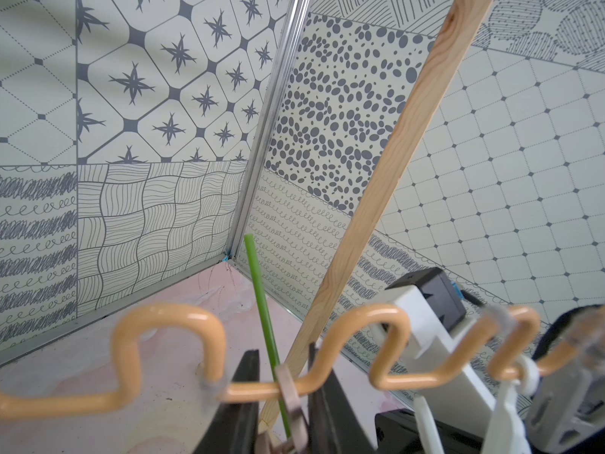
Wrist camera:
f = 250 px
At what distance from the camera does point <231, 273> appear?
Roughly 26.5 inches from the viewpoint.

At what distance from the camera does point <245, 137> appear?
Roughly 24.0 inches from the viewpoint.

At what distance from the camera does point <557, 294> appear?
Roughly 18.2 inches from the viewpoint.

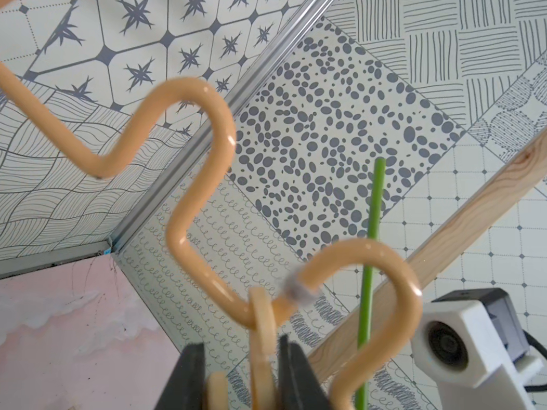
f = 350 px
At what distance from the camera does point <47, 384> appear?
Roughly 16.4 inches from the viewpoint.

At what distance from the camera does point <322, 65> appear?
Roughly 25.6 inches from the viewpoint.

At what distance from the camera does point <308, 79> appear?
Roughly 25.8 inches from the viewpoint.

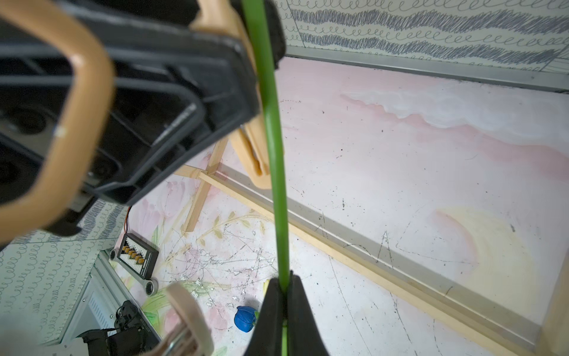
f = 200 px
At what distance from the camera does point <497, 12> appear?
Roughly 10.2 inches from the viewpoint.

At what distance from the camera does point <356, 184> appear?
Roughly 14.3 inches from the viewpoint.

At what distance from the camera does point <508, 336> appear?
Roughly 9.8 inches from the viewpoint.

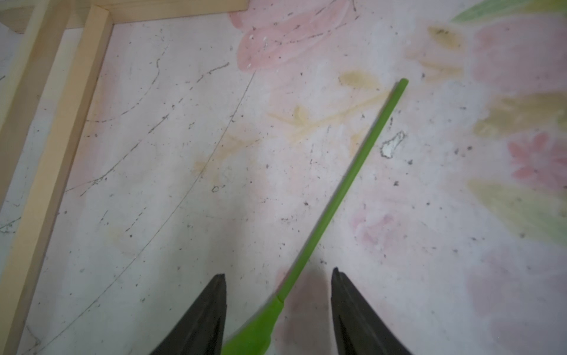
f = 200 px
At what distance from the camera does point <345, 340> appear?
Roughly 3.2 inches from the viewpoint.

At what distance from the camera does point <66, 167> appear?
Roughly 6.2 inches from the viewpoint.

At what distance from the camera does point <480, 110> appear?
Roughly 4.4 inches from the viewpoint.

